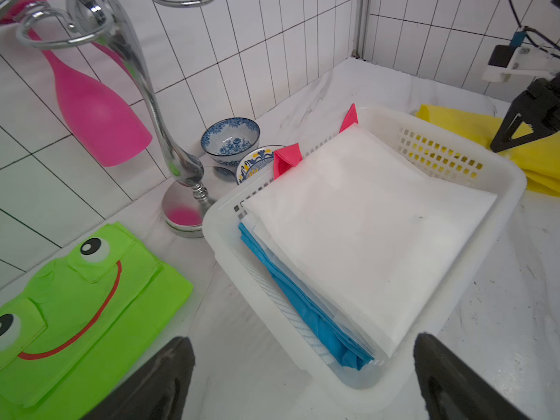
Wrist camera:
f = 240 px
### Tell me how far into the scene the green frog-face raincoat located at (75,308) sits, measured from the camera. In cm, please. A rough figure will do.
33 cm

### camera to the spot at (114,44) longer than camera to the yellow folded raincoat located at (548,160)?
no

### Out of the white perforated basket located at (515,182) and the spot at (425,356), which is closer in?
the spot at (425,356)

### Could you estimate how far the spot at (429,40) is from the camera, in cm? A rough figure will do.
61 cm

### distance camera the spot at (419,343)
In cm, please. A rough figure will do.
9 cm

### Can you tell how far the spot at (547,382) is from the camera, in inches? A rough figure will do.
9 in

